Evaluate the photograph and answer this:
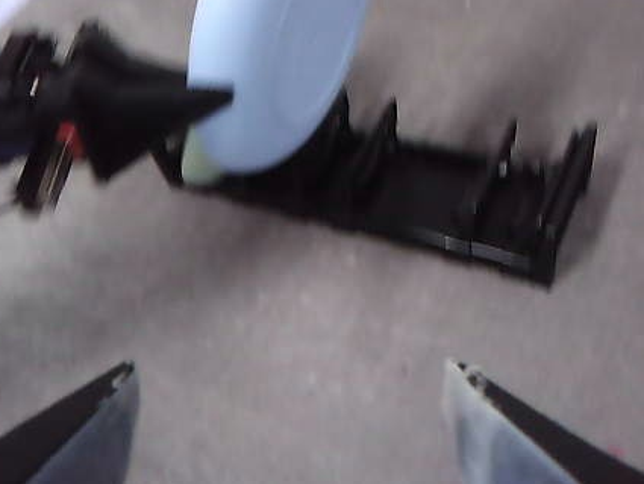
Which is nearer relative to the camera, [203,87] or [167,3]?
[203,87]

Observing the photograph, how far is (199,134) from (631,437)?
367 mm

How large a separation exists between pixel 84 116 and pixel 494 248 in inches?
13.61

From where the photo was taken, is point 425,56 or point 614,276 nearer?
point 614,276

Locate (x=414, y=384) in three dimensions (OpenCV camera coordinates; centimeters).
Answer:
(7.3, 11.3, 54.2)

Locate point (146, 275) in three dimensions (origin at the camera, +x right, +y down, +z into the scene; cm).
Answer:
(-17.1, 3.3, 66.1)

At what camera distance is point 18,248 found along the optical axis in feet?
2.354

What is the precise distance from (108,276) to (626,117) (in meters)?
0.521

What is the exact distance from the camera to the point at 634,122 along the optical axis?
651 mm

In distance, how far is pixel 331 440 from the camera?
0.528 m

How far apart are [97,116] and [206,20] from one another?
87mm

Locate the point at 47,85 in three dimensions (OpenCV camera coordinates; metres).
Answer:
(-0.161, -0.092, 0.399)

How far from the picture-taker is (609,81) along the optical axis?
0.687 meters

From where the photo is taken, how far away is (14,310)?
2.191 ft

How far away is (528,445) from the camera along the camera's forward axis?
100mm

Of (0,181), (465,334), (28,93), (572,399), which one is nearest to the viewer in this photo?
(28,93)

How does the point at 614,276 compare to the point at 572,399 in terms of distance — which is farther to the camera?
the point at 614,276

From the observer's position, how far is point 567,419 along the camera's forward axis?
0.504m

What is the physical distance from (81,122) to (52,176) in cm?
4.7

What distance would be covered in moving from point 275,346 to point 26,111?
0.934 ft

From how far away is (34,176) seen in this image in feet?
1.399

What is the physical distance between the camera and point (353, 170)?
604 millimetres

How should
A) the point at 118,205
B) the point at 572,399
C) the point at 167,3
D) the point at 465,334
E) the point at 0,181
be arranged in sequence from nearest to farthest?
the point at 572,399 < the point at 465,334 < the point at 118,205 < the point at 0,181 < the point at 167,3
